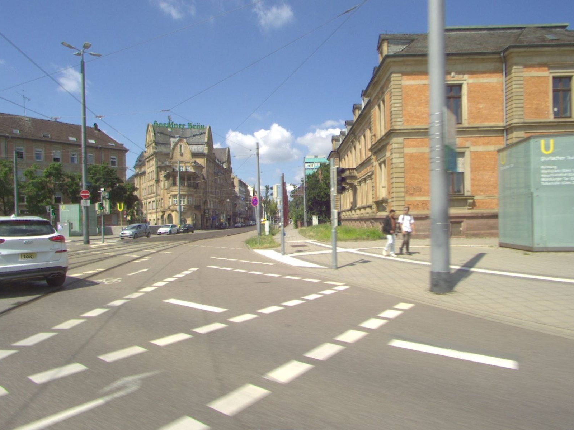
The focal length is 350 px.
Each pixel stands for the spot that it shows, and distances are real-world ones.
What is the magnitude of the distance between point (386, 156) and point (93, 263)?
18.4m

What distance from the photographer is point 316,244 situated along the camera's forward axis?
65.8 ft

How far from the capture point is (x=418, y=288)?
796cm

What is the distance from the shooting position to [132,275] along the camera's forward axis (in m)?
9.77

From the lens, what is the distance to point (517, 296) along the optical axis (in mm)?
6902

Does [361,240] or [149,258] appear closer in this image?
[149,258]

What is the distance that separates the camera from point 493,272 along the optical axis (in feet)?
30.9

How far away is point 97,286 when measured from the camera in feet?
26.3

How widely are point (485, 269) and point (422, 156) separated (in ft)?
43.6

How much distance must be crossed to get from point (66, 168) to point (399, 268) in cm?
6121

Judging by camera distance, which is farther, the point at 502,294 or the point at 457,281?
the point at 457,281

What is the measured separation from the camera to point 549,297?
673 centimetres

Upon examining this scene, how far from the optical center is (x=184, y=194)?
249ft

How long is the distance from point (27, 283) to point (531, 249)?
53.1 ft

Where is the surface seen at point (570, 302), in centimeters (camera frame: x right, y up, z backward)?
(514, -153, -636)

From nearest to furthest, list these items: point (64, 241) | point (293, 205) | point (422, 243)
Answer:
1. point (64, 241)
2. point (422, 243)
3. point (293, 205)

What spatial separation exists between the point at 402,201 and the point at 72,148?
205 ft

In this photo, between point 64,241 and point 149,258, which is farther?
point 149,258

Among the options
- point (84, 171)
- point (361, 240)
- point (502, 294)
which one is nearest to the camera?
point (502, 294)

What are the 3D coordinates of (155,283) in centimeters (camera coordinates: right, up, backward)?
(-321, -162, -855)

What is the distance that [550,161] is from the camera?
512 inches

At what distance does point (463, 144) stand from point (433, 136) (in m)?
16.4

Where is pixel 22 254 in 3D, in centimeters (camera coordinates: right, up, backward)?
(-522, -76, -692)
